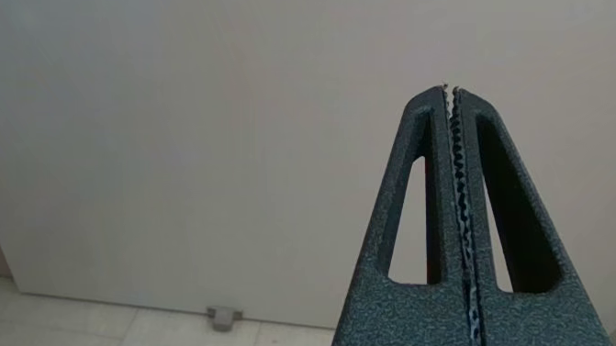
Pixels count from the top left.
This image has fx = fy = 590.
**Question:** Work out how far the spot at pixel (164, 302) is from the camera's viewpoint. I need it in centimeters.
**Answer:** 93.2 centimeters

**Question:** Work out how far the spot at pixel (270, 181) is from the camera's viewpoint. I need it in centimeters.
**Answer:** 73.3 centimeters

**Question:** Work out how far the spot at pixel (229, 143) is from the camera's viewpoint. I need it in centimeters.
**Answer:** 70.5 centimeters

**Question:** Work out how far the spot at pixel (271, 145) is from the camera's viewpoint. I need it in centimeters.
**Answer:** 69.6 centimeters

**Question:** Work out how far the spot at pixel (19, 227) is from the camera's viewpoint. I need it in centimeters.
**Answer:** 87.4 centimeters

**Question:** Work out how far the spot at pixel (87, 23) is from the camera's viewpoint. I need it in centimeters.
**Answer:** 63.5 centimeters

